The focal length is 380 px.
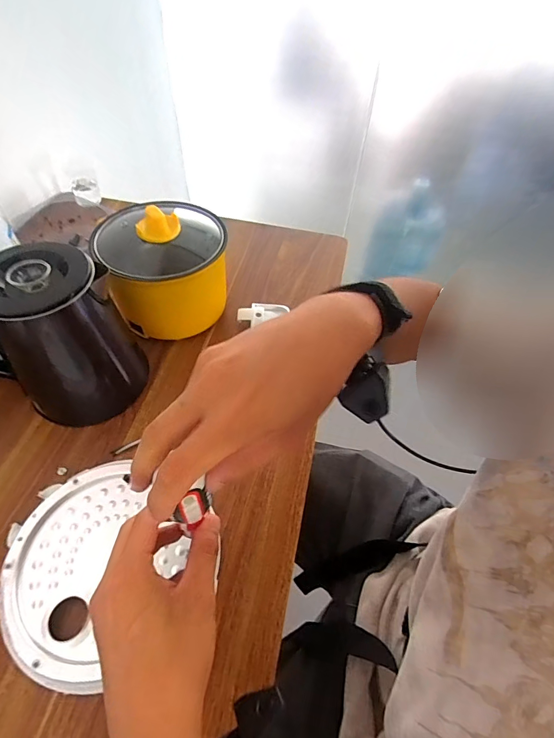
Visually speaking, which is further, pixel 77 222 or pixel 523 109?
pixel 523 109

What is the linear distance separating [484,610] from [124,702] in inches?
10.14

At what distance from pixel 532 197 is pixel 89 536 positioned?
1501mm

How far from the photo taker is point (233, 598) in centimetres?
36.4

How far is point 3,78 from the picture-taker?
0.948 metres

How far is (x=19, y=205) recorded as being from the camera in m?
0.727

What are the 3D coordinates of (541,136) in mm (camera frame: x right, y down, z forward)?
(756, -666, 1084)

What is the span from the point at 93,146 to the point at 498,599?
4.768 ft

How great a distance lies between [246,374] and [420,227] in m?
1.405

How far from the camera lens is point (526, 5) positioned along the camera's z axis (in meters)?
0.723

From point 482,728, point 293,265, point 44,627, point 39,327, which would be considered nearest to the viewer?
point 482,728

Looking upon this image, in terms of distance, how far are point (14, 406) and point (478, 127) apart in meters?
1.302

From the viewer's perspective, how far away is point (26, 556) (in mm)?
362

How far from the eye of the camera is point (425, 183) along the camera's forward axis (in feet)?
4.182

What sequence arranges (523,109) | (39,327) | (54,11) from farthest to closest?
(523,109) > (54,11) > (39,327)

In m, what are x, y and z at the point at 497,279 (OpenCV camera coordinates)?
(0.855, -0.348, 1.470)

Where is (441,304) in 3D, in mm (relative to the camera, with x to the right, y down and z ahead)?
(694, -273, 1599)

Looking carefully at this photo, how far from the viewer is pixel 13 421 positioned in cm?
45.6

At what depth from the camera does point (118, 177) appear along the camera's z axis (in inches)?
51.44

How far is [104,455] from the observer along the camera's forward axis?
1.441 ft

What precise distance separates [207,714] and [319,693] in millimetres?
202

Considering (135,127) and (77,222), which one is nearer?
(77,222)

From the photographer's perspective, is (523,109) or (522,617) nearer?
(522,617)
